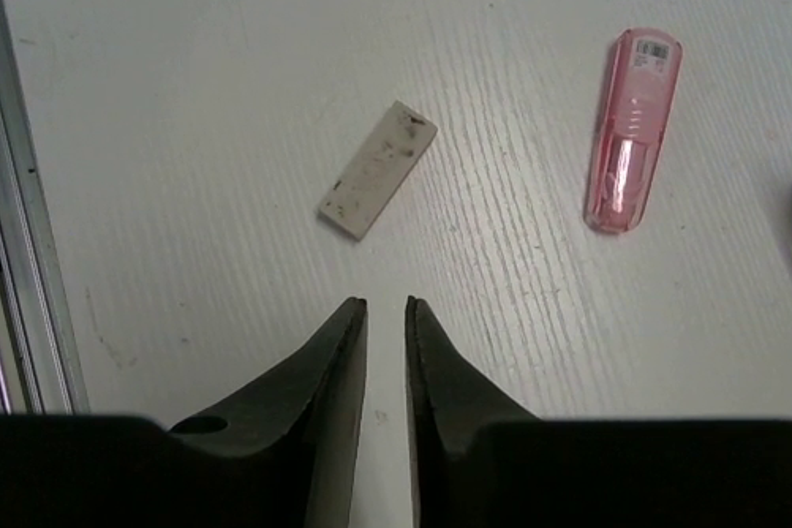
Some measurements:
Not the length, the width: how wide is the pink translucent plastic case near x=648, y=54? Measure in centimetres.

2.5 centimetres

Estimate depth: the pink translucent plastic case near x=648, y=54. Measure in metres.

0.252 metres

